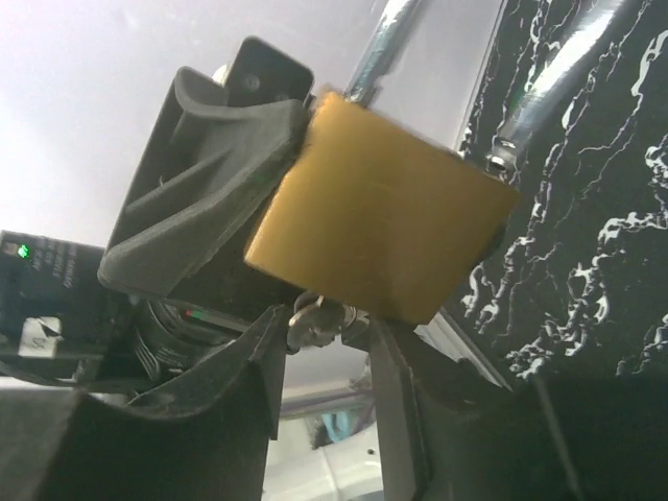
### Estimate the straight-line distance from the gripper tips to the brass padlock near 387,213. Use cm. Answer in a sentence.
From the end effector fingertips to the brass padlock near 387,213 it is 5.6 cm.

